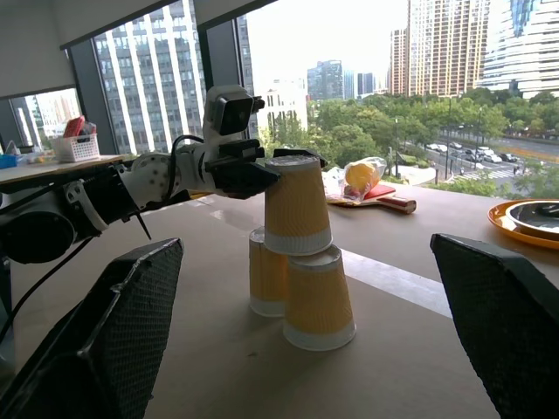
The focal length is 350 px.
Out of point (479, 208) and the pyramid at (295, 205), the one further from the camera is point (479, 208).
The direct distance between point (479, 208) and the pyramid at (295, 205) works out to 18.9 inches.
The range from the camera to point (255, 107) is 15.5 inches.
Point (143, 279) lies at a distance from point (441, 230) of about 22.4 inches.
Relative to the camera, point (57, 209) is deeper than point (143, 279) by 11.6 inches.
